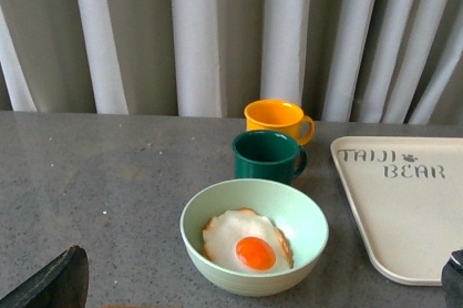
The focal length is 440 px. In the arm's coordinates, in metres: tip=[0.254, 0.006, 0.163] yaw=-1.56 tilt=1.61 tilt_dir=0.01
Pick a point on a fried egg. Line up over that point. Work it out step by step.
Fried egg: pixel (243, 240)
Going straight down, the gripper lands: below the picture
Error right in the picture ≈ 0.016 m
Error up in the picture ≈ 0.252 m
Picture right, in the arm's axes = (cos(yaw), sin(yaw)) = (cos(-1.56), sin(-1.56)) = (0.011, -1.000)
Picture up, in the arm's axes = (-sin(yaw), cos(yaw)) = (1.000, 0.011)
Move = error right × picture right + error up × picture up = 0.016 × (0.011, -1.000) + 0.252 × (1.000, 0.011) = (0.252, -0.013) m
New position = tip + move = (0.254, 0.006) + (0.252, -0.013) = (0.506, -0.007) m
Length of the move = √(0.252² + (-0.013)²) = 0.252 m
Lined up to begin with (within 0.02 m)? 0.252 ≥ 0.02, so no
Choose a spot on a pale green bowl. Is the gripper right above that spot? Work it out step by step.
Pale green bowl: pixel (295, 213)
Going straight down, the gripper lands: below the picture
Error right in the picture ≈ 0.068 m
Error up in the picture ≈ 0.283 m
Picture right, in the arm's axes = (cos(yaw), sin(yaw)) = (cos(-1.56), sin(-1.56)) = (0.011, -1.000)
Picture up, in the arm's axes = (-sin(yaw), cos(yaw)) = (1.000, 0.011)
Move = error right × picture right + error up × picture up = 0.068 × (0.011, -1.000) + 0.283 × (1.000, 0.011) = (0.284, -0.065) m
New position = tip + move = (0.254, 0.006) + (0.284, -0.065) = (0.538, -0.059) m
Length of the move = √(0.284² + (-0.065)²) = 0.291 m
Lined up (within 0.02 m)? 0.291 ≥ 0.02, so no
